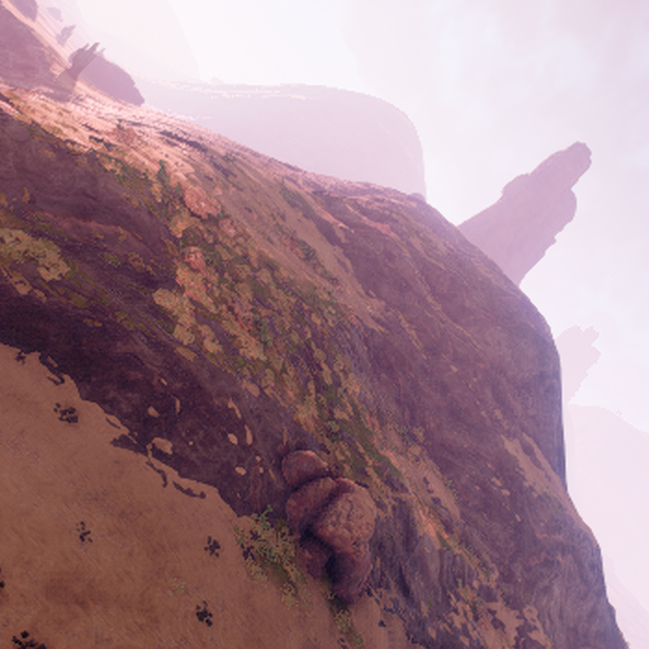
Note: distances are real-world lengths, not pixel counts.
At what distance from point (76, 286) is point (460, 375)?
32.2m

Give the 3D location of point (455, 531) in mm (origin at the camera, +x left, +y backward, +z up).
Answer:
(-7626, -33454, -11920)

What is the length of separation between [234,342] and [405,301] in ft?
83.2

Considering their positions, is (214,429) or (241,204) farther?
(241,204)

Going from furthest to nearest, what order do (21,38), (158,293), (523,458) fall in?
(21,38), (523,458), (158,293)

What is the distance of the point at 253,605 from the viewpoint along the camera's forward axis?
17.3 metres

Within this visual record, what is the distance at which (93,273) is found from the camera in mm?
20530

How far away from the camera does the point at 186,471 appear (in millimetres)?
18706

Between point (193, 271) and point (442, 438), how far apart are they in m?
22.4

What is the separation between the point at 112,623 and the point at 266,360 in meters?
13.3

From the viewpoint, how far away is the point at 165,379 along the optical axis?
19.7 metres

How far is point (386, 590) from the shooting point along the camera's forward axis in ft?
79.1

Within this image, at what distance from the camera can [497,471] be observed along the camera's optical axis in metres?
41.0

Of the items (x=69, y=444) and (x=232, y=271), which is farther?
(x=232, y=271)

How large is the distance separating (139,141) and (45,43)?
4550 cm

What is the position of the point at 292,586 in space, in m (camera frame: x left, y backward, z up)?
(0.98, -19.34, -8.53)

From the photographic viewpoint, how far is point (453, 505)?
115ft

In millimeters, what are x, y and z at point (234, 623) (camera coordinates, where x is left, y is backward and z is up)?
(2309, -15841, -7908)

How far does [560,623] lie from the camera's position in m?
37.4

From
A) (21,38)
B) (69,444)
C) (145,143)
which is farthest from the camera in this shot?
(21,38)

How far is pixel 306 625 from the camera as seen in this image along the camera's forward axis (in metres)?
18.7

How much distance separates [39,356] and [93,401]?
190cm

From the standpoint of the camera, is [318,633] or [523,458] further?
[523,458]
